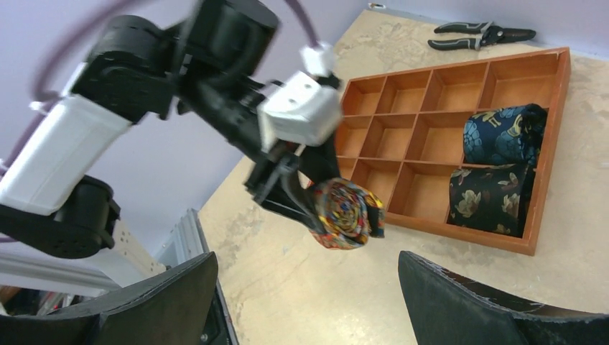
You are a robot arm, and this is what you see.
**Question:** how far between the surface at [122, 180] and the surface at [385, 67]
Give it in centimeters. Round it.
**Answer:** ~68 centimeters

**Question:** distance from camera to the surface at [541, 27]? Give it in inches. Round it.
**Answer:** ~18 inches

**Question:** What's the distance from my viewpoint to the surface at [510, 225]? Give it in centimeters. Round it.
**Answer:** ~33 centimeters

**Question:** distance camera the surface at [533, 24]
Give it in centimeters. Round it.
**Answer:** ~46 centimeters

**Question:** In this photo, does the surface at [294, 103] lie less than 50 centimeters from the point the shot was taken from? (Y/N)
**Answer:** Y

